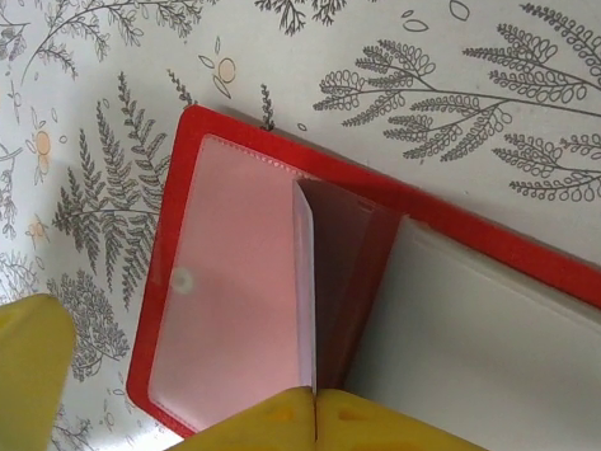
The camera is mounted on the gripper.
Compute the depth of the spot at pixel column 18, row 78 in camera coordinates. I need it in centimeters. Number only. 23.6
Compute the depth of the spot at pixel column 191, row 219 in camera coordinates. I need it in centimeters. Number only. 15.5
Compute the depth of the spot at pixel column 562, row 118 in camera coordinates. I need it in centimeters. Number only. 9.5
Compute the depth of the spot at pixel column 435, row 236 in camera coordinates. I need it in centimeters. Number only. 11.2
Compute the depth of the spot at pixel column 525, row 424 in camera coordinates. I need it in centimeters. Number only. 10.7
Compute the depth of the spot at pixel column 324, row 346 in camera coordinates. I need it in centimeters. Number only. 13.0
